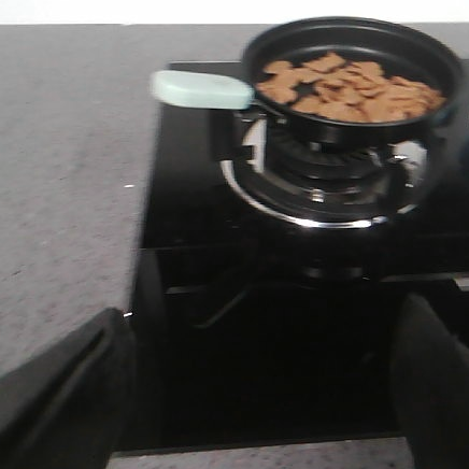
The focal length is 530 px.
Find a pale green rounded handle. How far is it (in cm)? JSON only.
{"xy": [175, 88], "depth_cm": 29.7}
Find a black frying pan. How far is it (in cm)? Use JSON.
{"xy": [410, 54], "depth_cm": 43.1}
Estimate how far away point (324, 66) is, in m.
0.422
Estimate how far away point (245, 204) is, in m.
0.406
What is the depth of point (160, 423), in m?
0.285
